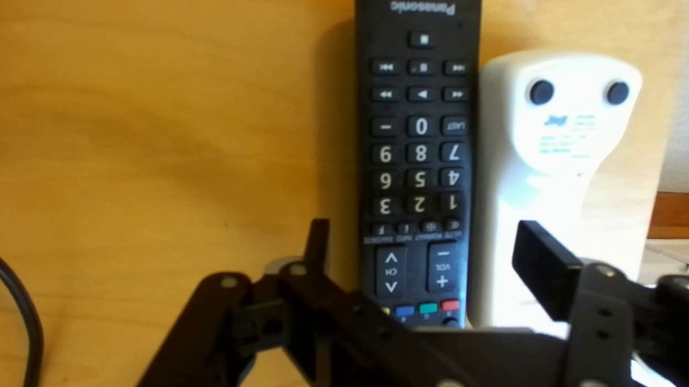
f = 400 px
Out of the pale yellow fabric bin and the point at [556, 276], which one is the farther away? I don't see the pale yellow fabric bin anywhere in the frame.
The point at [422, 113] is how far from the camera in mm? Around 158 mm
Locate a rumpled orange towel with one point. I can't answer that: there isn't a rumpled orange towel in the photo.
